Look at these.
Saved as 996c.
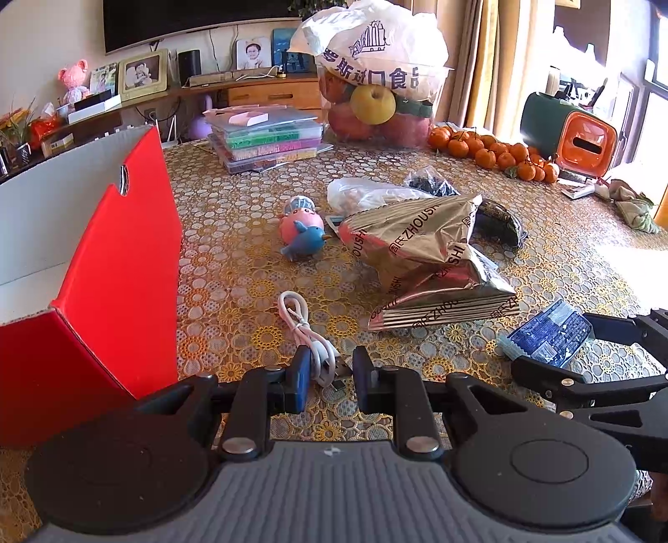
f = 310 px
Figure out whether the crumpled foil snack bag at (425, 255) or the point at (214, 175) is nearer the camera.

The crumpled foil snack bag at (425, 255).

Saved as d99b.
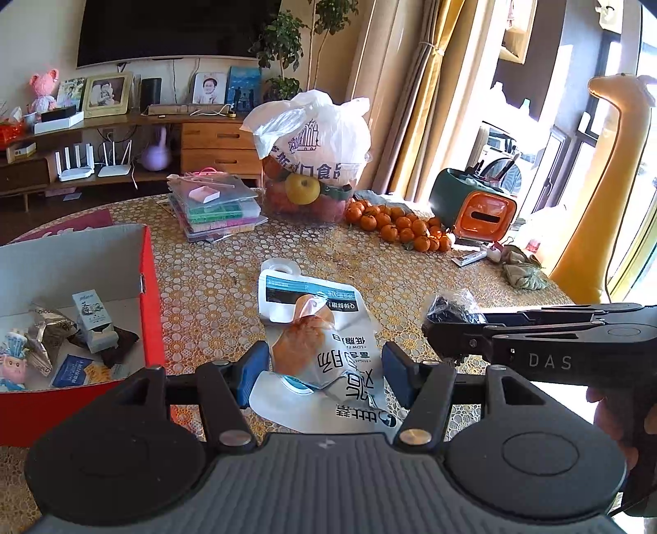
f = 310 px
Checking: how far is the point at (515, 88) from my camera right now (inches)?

64.1 inches.

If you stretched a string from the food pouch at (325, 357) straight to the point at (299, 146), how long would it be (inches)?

17.1 inches.

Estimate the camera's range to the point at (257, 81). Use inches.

62.2 inches.

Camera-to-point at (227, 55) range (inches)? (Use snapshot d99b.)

54.7 inches.

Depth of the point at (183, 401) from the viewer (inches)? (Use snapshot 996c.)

3.2 inches.

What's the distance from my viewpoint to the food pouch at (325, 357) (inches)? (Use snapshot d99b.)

5.6 inches.

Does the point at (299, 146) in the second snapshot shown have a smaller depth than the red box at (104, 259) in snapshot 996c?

No.

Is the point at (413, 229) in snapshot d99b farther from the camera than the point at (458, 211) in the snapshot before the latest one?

Yes.

